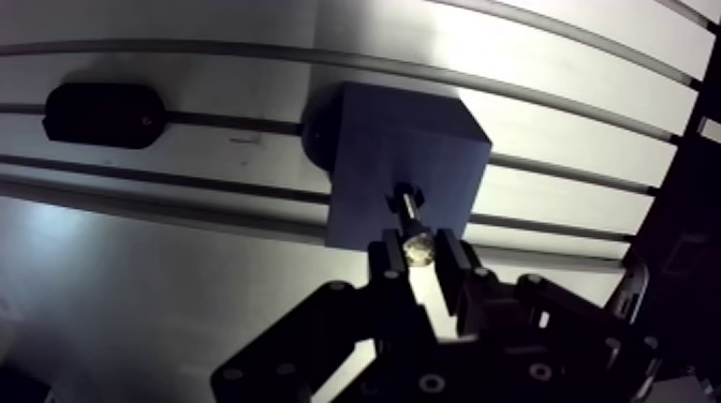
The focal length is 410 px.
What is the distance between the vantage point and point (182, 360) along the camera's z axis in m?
0.391

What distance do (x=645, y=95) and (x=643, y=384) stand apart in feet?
0.791

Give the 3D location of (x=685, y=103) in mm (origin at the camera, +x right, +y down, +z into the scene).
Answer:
(268, -81, 235)

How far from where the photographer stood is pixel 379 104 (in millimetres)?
211

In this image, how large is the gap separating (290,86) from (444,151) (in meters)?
0.109

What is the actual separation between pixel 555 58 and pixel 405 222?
0.514 feet

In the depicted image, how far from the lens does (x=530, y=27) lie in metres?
0.220

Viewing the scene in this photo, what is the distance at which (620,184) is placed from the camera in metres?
0.284

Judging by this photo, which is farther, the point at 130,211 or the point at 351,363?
the point at 351,363

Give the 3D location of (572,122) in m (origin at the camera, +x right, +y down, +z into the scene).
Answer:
(0.159, -0.058, 0.253)

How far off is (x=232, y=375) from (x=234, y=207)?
0.221m

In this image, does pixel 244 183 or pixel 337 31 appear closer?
pixel 337 31

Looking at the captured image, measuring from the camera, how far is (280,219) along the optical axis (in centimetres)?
30.4

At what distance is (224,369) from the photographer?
92mm

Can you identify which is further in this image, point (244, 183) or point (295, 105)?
point (244, 183)

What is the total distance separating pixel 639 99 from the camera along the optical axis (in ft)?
0.781

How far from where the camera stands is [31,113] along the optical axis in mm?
256
